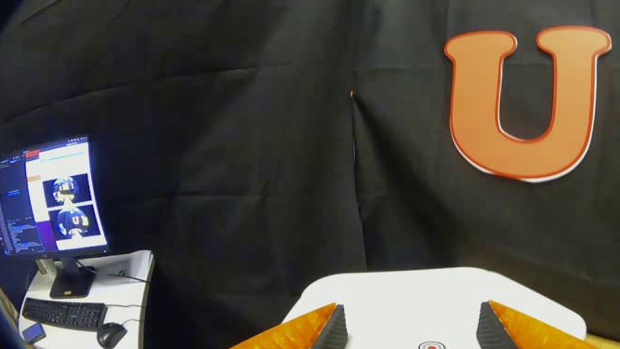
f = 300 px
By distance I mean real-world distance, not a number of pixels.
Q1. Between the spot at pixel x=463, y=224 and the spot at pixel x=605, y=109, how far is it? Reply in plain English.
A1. Best guess: 38.7 cm.

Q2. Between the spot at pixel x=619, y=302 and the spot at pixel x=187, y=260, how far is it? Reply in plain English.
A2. Best guess: 101.2 cm.

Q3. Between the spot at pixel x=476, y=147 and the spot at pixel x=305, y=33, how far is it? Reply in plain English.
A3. Best guess: 52.2 cm.

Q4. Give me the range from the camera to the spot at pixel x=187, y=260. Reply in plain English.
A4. Roughly 78.3 cm.

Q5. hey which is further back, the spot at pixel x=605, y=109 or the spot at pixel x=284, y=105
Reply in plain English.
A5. I think the spot at pixel x=284, y=105.

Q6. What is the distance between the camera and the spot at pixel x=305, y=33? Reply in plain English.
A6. Maybe 68.7 cm.

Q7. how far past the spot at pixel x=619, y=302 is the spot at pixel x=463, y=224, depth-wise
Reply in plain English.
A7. 30.7 cm, approximately.

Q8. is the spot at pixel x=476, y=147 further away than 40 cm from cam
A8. yes

